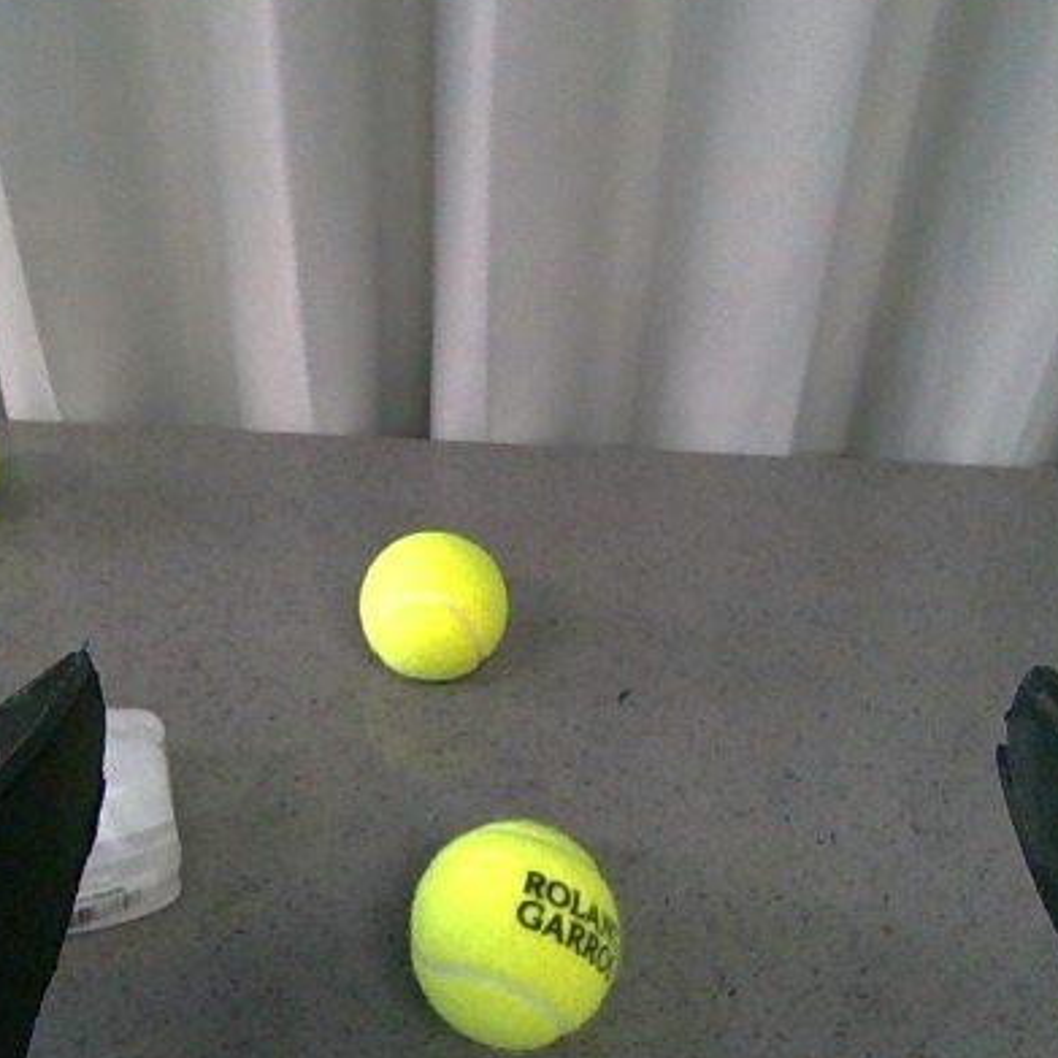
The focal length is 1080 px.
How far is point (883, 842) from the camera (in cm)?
42.6
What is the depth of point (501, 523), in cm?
61.9
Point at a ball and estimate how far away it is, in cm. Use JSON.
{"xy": [515, 937], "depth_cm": 32.3}
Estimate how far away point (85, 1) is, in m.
0.586
